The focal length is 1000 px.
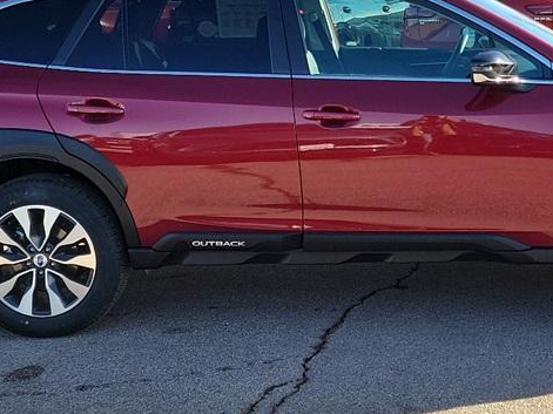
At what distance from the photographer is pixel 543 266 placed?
5459 mm

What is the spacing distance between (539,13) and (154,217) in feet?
19.4

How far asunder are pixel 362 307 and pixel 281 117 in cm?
114

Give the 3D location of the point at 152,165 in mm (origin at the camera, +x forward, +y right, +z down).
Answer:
(4543, -555, -187)

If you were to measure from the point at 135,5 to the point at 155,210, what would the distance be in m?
0.97

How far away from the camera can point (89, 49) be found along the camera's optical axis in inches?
184

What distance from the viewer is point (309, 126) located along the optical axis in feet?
14.5

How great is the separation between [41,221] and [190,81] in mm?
942

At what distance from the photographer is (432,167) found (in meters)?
4.35

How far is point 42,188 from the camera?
15.3 ft

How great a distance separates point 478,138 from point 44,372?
2.14 m

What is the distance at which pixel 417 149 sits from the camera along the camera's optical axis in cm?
434

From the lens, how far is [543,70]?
433cm

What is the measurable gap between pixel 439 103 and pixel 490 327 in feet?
3.59

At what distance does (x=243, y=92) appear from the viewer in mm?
4491

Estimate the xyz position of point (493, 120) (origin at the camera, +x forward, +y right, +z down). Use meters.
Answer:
(4.29, 0.95, -0.38)

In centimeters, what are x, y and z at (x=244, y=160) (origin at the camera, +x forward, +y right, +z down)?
(448, -14, -21)

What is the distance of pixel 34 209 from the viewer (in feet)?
15.3

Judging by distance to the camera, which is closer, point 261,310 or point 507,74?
point 507,74
